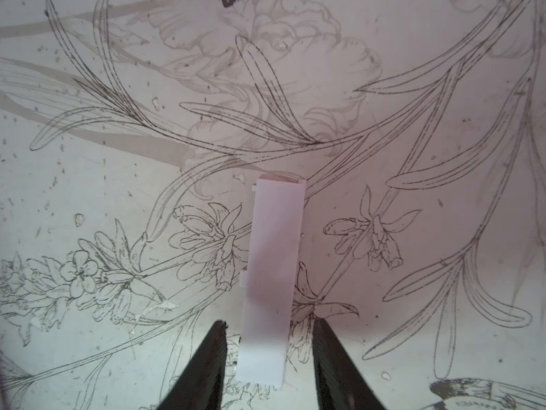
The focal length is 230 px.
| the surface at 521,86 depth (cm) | 11 |
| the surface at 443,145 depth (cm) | 11 |
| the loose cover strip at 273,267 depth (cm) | 12 |
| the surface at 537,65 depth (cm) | 11 |
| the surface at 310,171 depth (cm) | 12 |
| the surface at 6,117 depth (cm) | 12 |
